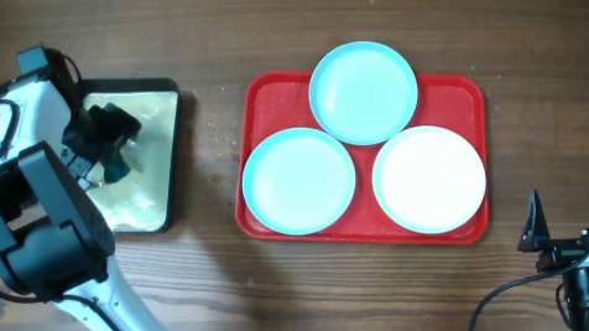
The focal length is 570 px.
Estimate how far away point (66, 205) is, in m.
0.52
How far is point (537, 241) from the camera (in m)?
0.68
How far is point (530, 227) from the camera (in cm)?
74.0
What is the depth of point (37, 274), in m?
0.52
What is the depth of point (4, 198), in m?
0.54
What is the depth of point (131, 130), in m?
0.88
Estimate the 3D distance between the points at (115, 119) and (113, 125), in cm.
1.1
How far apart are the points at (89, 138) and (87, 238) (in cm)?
33.1
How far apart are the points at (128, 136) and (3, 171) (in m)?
0.35
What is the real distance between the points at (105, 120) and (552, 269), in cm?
68.1
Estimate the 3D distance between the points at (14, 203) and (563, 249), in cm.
59.8
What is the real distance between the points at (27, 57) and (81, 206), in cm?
34.6
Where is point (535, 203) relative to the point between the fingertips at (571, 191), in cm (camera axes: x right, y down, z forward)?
-5.4, 1.6, -2.1
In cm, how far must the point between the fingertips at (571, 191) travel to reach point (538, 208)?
6.3
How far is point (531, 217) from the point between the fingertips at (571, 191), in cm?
6.3
